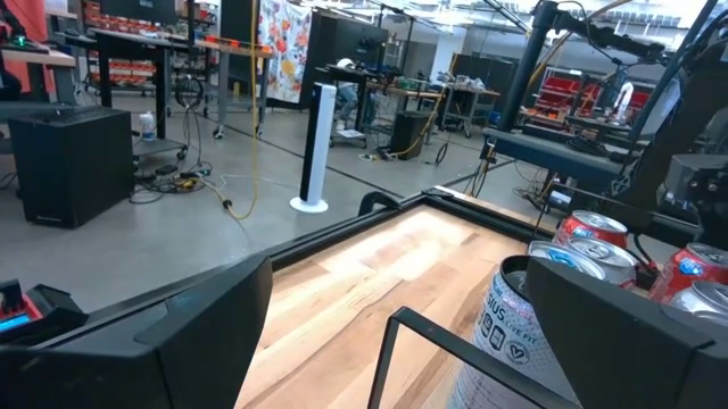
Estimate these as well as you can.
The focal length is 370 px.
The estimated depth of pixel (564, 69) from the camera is 450.1 cm.
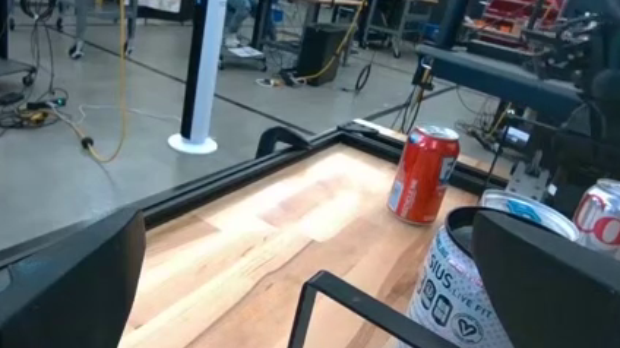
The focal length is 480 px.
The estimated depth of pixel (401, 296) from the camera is 48.1 cm.
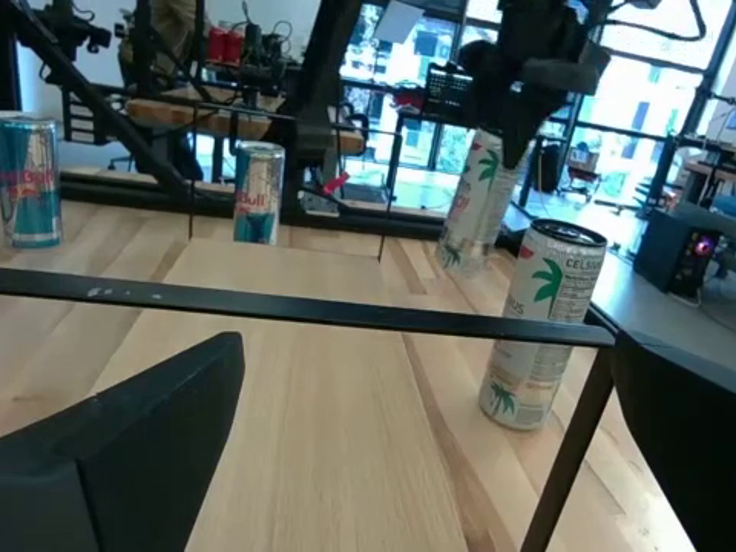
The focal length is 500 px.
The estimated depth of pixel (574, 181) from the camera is 397.0 cm.
